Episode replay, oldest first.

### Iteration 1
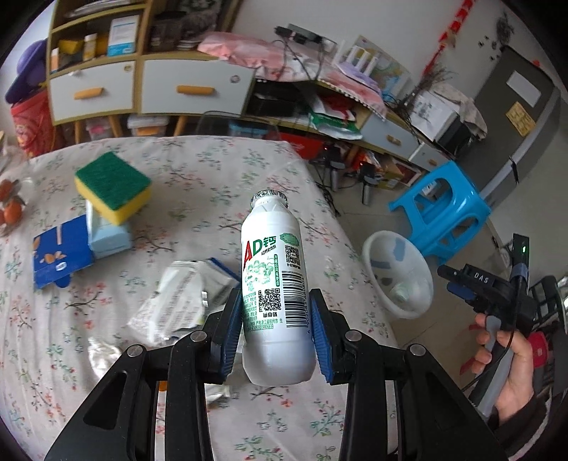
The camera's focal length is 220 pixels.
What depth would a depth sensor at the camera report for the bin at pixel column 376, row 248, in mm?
422 mm.


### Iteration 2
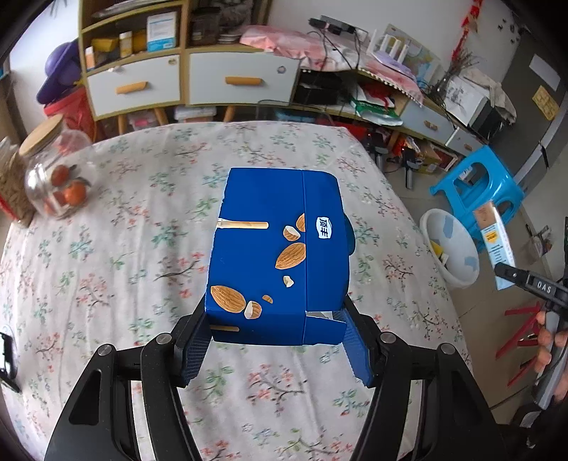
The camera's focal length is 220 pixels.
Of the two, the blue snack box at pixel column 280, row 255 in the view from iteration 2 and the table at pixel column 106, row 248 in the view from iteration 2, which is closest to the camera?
The blue snack box.

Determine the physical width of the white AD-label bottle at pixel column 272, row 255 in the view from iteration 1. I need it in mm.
35 mm.

